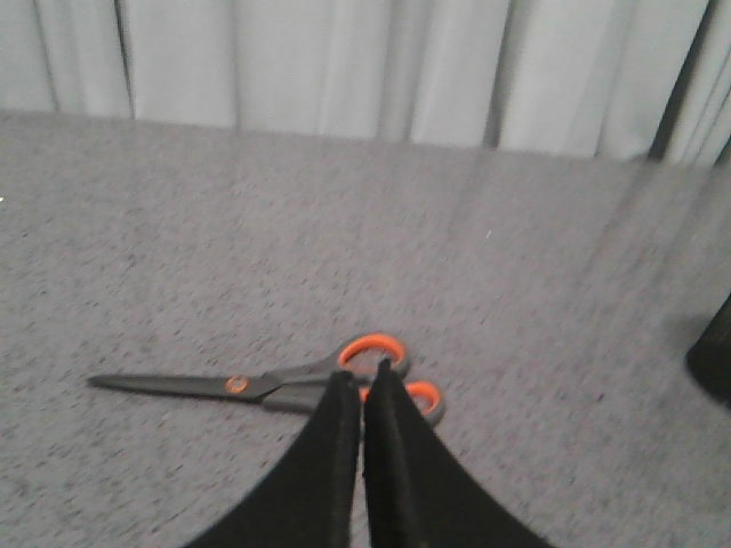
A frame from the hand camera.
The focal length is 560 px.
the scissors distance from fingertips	0.215m.
